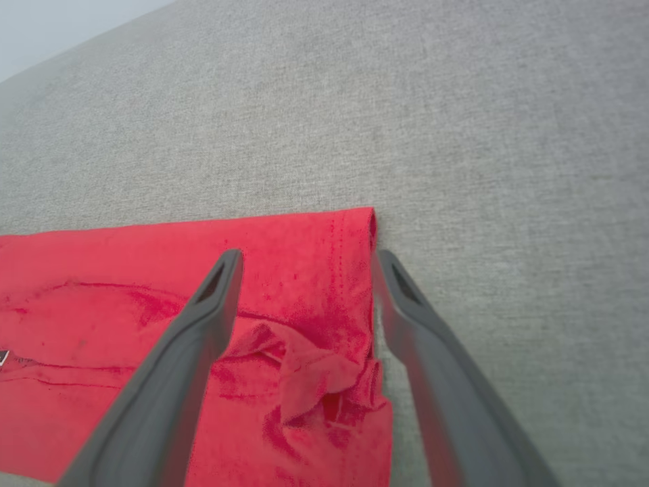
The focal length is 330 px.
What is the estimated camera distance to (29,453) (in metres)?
0.154

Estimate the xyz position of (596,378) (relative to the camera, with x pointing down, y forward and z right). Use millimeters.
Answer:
(47, 119, 96)

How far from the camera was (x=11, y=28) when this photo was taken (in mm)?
553

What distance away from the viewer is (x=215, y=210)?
0.606ft

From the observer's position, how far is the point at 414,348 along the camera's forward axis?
0.076 meters

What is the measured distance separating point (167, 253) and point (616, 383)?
7.63 inches

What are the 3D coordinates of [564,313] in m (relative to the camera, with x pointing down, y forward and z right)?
(0.026, 0.127, 0.089)

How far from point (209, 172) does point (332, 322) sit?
122 millimetres

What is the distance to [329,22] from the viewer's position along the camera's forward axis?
231 millimetres

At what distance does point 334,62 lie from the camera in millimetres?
208

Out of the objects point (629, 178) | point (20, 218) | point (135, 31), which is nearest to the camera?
point (629, 178)

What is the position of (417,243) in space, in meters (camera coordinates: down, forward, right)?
(0.000, 0.148, 0.041)

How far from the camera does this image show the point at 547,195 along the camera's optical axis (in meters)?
0.142

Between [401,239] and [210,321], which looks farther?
[401,239]

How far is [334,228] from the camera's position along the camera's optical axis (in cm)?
15.0

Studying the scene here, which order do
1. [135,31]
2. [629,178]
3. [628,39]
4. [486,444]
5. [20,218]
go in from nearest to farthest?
1. [486,444]
2. [629,178]
3. [628,39]
4. [20,218]
5. [135,31]

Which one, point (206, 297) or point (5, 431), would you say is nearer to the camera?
point (206, 297)

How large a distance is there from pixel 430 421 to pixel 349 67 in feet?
0.648

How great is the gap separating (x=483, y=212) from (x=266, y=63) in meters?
0.180

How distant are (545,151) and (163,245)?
18.9cm

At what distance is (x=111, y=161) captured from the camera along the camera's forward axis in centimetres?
23.3

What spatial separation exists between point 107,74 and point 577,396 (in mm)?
418
